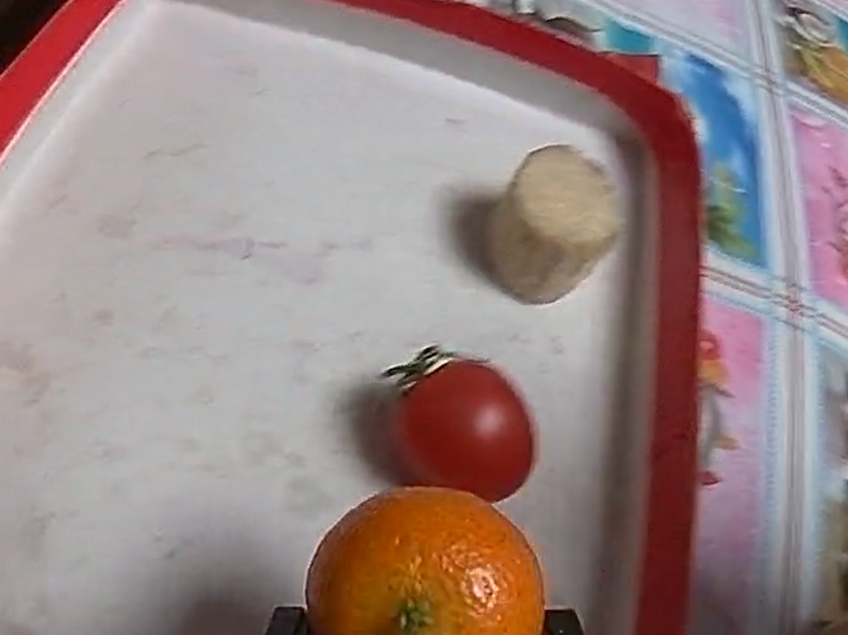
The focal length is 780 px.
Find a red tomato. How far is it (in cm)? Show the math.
Pixel: (460, 426)
Opposite edges: (393, 409), (536, 443)
Span in the image = √((536 - 393)² + (443 - 409)²) = 147 px
Physical span ≈ 3.3 cm
Distance = focal length · physical span / span in the image = 780 · 3.3 / 147 = 17.5 cm
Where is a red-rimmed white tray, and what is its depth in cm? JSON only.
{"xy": [52, 382], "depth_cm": 17.6}
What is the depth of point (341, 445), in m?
0.187
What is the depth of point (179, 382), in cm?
18.4
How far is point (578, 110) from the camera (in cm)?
25.7
